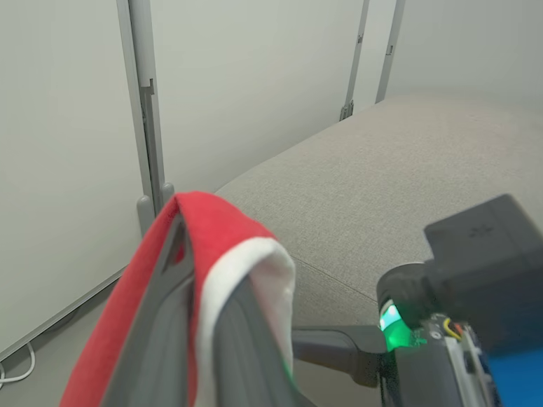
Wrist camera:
Guess how far the surface at (303, 147) is from the lens. Give it in inches. Return JSON.
Answer:
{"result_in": 31.3}
Give me the range from the camera to the seat seen at (426, 164). Give it in inches. Return JSON.
Answer:
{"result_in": 27.1}
Say the depth of the surface at (444, 83). Give it in inches. Return JSON.
Answer:
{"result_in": 53.0}
Could you check which is nearer to the camera, the surface at (317, 379) or the surface at (182, 295)? Return JSON.
Answer:
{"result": "surface at (182, 295)"}
Is the surface at (123, 43) nearer to the point the photo was taken from than the surface at (392, 92)? Return JSON.
Answer:
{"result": true}
The surface at (303, 147) from the seat seen at (426, 164), distance, in inches? Return JSON.
Answer:
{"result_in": 9.5}
Camera distance of the surface at (227, 372), in inches? Return JSON.
Answer:
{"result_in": 2.4}
How far is the surface at (123, 43) from the surface at (444, 83), in inches? Return JSON.
Answer:
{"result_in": 46.0}
